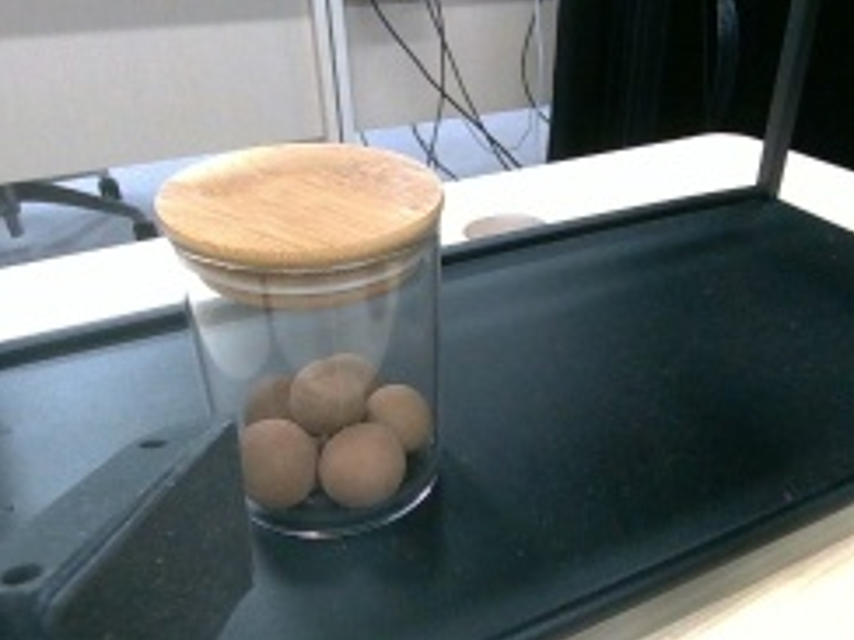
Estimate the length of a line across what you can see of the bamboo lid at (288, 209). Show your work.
Physical size ≈ 6.2 cm
Edge pixels: (159, 209), (439, 209)
Size in pixels = 439 - 159 = 280 px
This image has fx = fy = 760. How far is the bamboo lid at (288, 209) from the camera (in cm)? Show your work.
Distance from the camera = focal length × physical size / size in pixels = 760 × 6.2 / 280 = 16.8 cm
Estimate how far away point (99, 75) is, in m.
1.34
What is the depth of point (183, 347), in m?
0.28
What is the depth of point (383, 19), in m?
1.49
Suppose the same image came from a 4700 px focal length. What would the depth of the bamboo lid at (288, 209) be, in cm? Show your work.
Distance from the camera = focal length × physical size / size in pixels = 4700 × 6.2 / 280 = 104.1 cm
